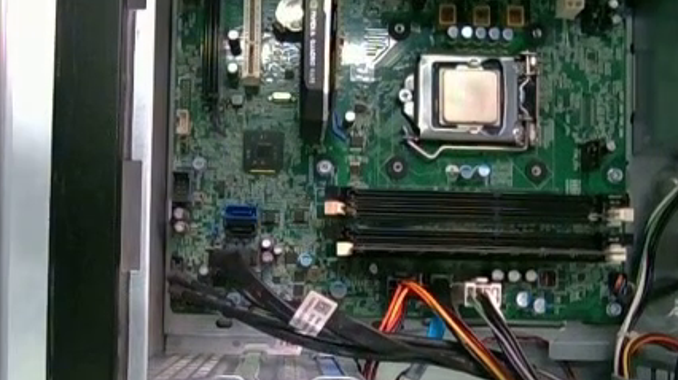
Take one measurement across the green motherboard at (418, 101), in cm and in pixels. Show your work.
Real span ≈ 24.3 cm
Edges: (174, 96), (625, 106)
Span in the image = √((625 - 174)² + (106 - 96)²) = 451 px
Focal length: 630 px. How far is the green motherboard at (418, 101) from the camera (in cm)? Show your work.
Depth = focal length · real span / span in the image = 630 · 24.3 / 451 = 33.9 cm
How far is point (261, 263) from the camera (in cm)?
33.1
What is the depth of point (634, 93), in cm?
34.7
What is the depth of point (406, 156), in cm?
33.5
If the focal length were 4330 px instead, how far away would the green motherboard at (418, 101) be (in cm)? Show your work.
Depth = focal length · real span / span in the image = 4330 · 24.3 / 451 = 233.3 cm
